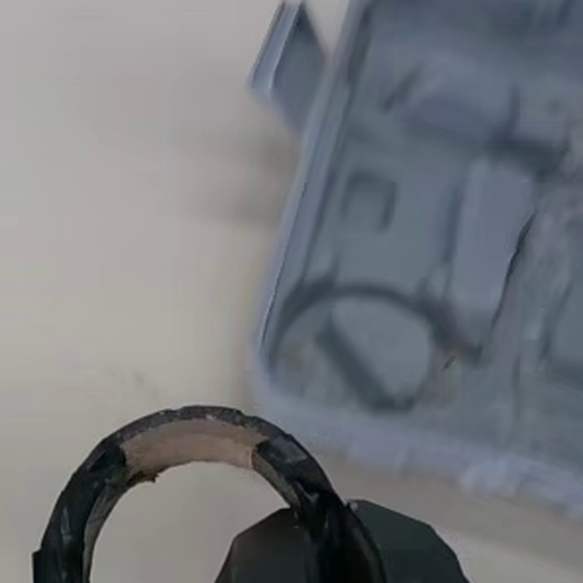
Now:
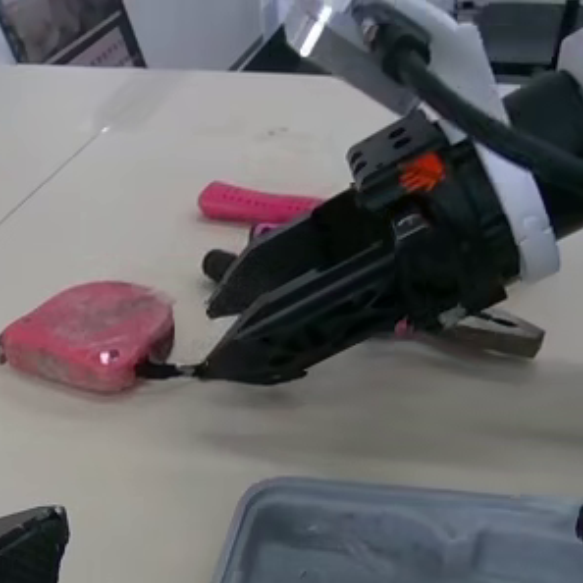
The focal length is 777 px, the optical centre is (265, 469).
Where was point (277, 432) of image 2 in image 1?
out of view
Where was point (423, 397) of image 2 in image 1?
out of view
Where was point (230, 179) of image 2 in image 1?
out of view
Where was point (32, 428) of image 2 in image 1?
out of view
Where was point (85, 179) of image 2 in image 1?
out of view
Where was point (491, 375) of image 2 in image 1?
out of view
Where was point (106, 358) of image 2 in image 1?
out of view
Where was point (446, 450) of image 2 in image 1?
out of view
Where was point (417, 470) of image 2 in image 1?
out of view
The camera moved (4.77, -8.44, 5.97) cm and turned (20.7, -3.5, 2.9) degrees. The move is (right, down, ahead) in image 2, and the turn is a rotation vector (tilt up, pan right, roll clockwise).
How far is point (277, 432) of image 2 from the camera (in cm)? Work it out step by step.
Match in image 1: out of view, so can't triangulate
Depth by eye ≈ 27.3 cm
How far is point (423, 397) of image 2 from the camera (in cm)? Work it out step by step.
Match in image 1: out of view, so can't triangulate
Depth by eye ≈ 28.8 cm
